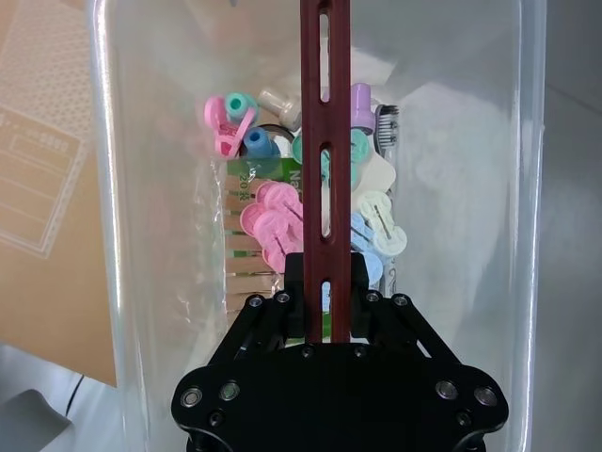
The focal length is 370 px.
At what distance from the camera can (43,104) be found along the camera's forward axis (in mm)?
486

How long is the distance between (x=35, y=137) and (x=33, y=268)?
0.582ft

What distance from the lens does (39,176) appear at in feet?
1.615

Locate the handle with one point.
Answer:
(325, 141)

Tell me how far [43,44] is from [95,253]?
0.283 m

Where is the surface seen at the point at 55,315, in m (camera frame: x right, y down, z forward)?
(-0.337, 0.124, 0.506)

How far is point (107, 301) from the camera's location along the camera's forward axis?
50.6 cm

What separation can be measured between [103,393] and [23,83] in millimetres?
522

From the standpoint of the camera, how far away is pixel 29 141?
1.605 ft

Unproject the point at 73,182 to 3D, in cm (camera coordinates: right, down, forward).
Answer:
(-30.4, -5.9, 49.3)

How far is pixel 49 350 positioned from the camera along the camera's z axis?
510 mm

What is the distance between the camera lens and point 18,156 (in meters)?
0.490

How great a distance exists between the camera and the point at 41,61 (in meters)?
0.482

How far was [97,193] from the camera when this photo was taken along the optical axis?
49.5 centimetres

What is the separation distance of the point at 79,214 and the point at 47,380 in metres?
0.350
